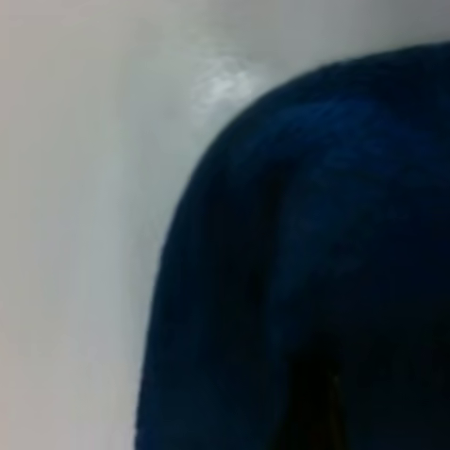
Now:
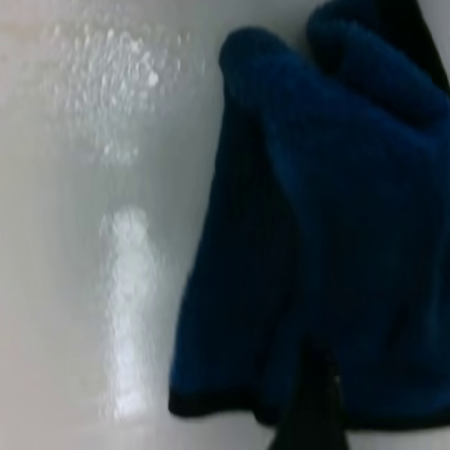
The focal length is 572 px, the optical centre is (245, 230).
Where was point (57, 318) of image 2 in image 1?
[19, 238]
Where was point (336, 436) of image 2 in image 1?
on the gripper
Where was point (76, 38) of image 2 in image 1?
out of view
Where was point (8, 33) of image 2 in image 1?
out of view
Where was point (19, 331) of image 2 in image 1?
out of view
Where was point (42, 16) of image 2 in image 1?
out of view
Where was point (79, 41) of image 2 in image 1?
out of view
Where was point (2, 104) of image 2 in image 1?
out of view
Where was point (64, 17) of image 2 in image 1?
out of view
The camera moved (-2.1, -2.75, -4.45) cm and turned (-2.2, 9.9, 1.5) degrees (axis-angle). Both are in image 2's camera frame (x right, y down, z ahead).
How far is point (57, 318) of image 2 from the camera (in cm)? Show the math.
In image 1: (19, 238)
Lens distortion: small
Corrected for the turn = (19, 238) rotated by (2.2, -9.9, -1.5) degrees = (-105, 224)
Shift in x = -105 - 57 = -162 px
Pixels from centre = -105 - 245 = -350 px
Depth = (focal length * move right - pixels from centre * move ahead) / shift = (572 * (-2.1) - (-350) * (-4.45)) / (-162) = (-1201.2 - 1557.5) / (-162) = -2758.7 / (-162) = 17.0 cm
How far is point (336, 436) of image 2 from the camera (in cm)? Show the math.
In image 1: it moves with the camera, so can't triangulate
Depth ≈ 9.2 cm
